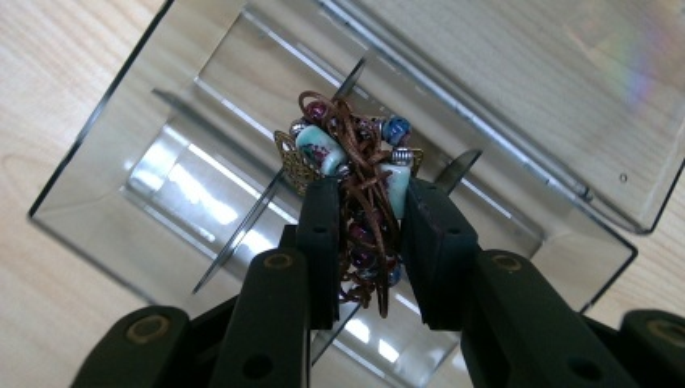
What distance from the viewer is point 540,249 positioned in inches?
6.68

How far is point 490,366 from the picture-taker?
2.53 inches

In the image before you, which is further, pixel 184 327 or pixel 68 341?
pixel 68 341

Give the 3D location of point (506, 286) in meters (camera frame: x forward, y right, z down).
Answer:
(0.064, 0.030, 0.017)

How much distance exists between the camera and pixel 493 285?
6.5cm

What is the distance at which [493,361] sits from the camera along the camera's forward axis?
63mm

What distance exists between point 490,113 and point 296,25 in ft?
0.322

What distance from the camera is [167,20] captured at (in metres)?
0.158

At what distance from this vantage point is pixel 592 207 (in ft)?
0.549

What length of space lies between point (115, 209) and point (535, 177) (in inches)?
7.98

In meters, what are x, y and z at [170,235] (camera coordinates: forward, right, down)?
(0.171, -0.084, 0.020)

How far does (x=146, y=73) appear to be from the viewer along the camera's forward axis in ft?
0.534

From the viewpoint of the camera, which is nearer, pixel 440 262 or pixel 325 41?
pixel 440 262

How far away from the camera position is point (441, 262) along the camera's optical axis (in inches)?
2.97

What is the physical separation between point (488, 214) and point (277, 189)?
10.2 cm

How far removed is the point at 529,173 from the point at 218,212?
149mm

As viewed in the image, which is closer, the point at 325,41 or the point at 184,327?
the point at 184,327
